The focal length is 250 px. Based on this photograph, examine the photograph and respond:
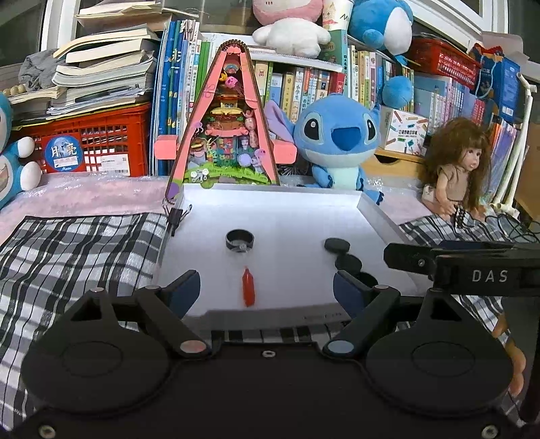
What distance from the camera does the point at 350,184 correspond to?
0.42 meters

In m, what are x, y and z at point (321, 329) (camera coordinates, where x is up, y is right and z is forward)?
(-0.108, 0.049, 0.213)

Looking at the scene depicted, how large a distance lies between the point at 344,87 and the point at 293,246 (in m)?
0.36

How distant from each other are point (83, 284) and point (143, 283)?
2.85 inches

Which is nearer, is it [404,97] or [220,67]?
[220,67]

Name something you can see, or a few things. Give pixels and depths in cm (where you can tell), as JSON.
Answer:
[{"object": "round blue sticker", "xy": [64, 156], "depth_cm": 37.5}, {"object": "white tray", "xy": [371, 209], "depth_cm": 39.0}, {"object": "black ring", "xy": [239, 240]}]

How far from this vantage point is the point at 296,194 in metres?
0.40

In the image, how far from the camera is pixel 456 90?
474 millimetres

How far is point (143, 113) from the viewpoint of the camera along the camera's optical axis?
0.38 metres

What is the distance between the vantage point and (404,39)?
1.433 feet

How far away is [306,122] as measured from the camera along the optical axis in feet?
1.25

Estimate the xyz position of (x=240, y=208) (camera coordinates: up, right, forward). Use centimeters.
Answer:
(0.6, -4.1, 37.1)

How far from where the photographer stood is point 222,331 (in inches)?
7.86

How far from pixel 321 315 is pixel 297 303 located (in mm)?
37

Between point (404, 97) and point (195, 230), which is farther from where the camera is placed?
point (404, 97)

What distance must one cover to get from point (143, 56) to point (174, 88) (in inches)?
3.31

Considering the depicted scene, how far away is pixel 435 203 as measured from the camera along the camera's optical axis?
1.522 ft
